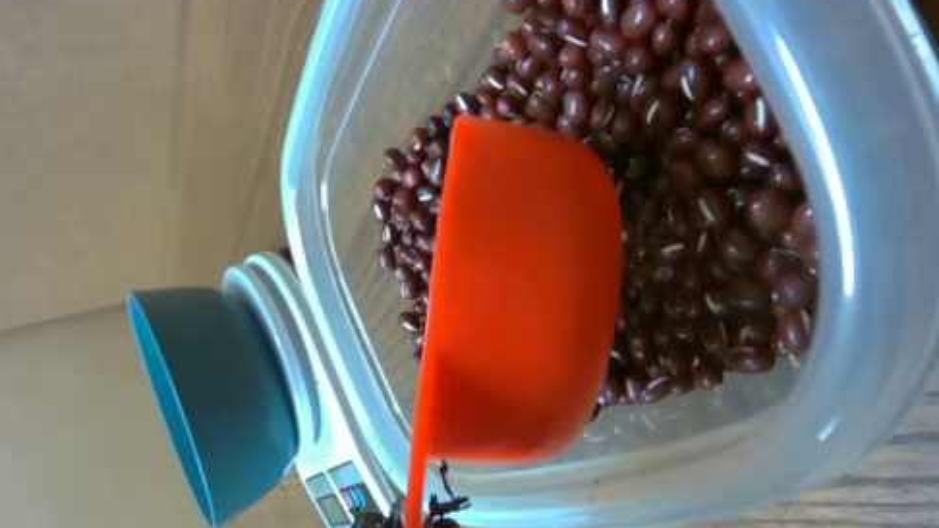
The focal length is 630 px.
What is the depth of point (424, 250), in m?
0.180
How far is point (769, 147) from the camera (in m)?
0.104
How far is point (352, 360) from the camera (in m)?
0.191
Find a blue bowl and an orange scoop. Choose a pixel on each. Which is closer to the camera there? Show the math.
Blue bowl: at (207, 352), depth ≈ 36.0 cm
Orange scoop: at (526, 291), depth ≈ 9.6 cm
Depths: 9.6 < 36.0
Closer to the camera: orange scoop
